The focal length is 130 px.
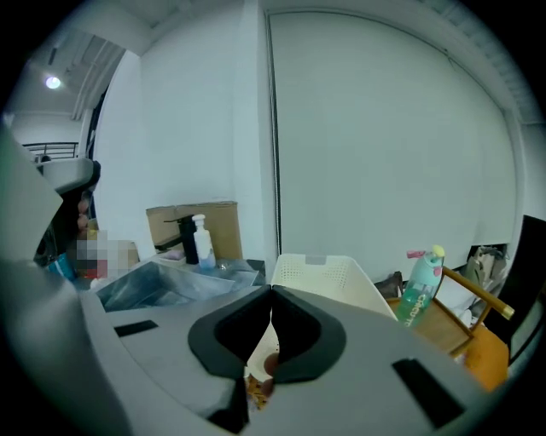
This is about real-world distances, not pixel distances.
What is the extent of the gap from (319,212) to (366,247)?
0.33 m

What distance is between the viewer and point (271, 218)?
0.55 metres

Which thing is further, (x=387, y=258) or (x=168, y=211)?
(x=387, y=258)

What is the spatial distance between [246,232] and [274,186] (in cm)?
26.8

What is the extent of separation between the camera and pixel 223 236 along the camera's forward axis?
17.96 inches

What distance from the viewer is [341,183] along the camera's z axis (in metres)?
0.55

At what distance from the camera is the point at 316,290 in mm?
420

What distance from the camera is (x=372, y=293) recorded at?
0.24m

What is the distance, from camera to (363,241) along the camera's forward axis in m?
0.59

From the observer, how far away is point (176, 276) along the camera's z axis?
377 millimetres

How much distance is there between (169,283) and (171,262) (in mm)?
117

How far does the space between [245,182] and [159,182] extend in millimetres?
499

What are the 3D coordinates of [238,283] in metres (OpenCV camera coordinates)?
(-0.093, 0.165, 0.315)

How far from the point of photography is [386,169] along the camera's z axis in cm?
49.9

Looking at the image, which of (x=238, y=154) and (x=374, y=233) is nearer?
(x=238, y=154)

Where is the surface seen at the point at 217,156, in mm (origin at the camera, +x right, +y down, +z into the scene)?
(-216, -249, 439)

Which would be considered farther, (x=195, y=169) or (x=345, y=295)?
(x=195, y=169)

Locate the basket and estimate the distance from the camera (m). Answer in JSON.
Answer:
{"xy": [316, 269], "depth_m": 0.419}
